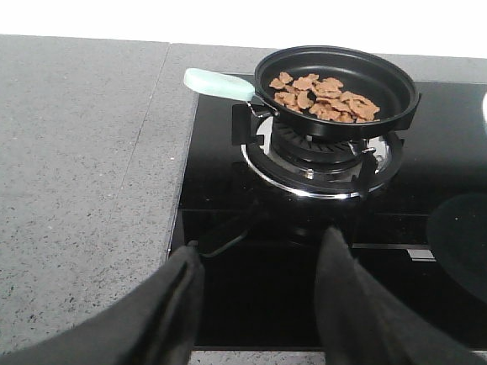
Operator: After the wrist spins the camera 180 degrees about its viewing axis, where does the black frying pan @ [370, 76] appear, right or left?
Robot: left
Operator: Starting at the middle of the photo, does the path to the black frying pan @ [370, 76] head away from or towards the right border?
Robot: towards
